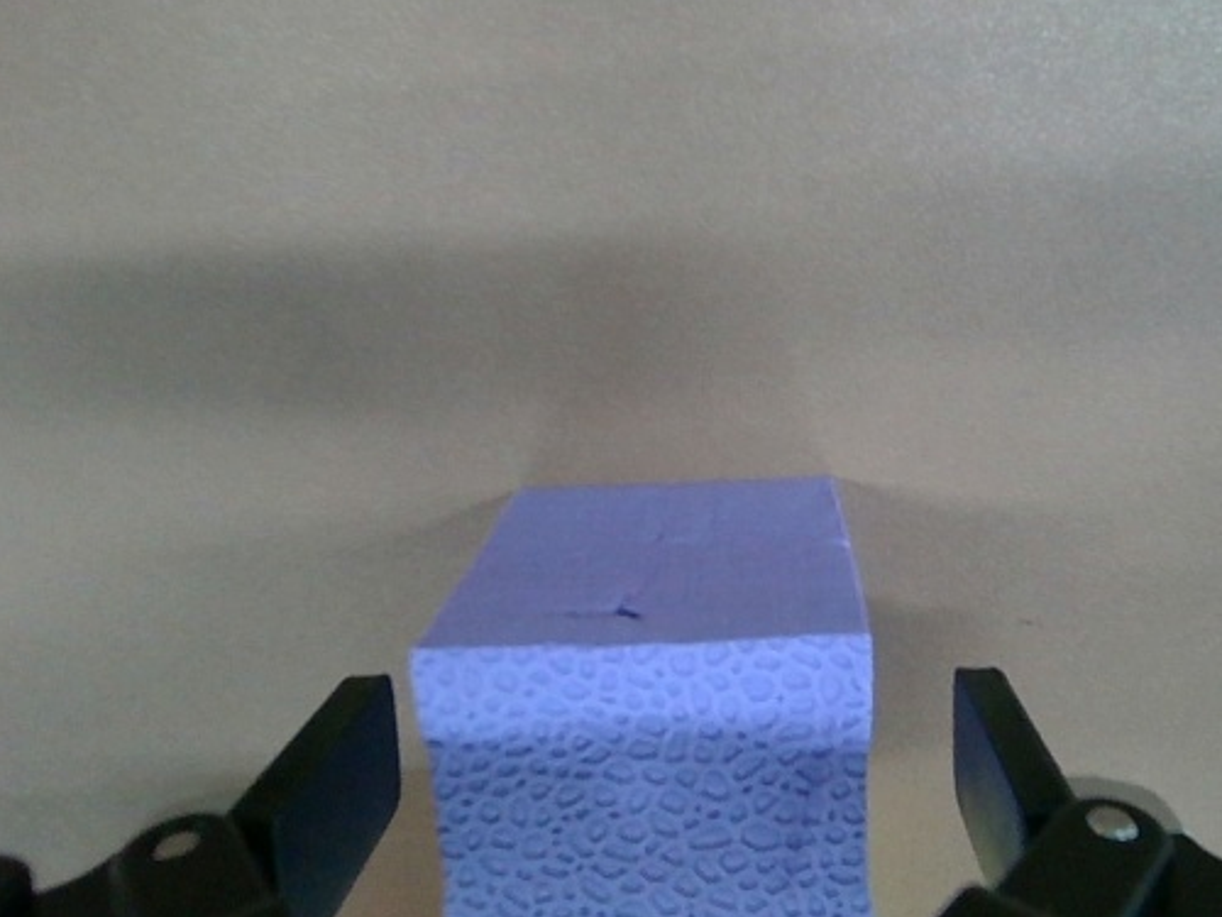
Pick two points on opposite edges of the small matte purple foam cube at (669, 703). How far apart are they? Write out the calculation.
Physical span: about 5.7 cm
Endpoints: (416, 703), (871, 703)
Apparent span = 871 - 416 = 455 px
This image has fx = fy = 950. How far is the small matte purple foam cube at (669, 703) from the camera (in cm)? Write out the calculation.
Depth = focal length * physical span / apparent span = 950 * 5.7 / 455 = 11.9 cm
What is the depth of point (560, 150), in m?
0.163
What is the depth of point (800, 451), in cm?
17.4
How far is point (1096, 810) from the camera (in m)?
0.106
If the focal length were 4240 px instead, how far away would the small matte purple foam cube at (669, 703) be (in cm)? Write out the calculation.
Depth = focal length * physical span / apparent span = 4240 * 5.7 / 455 = 53.1 cm
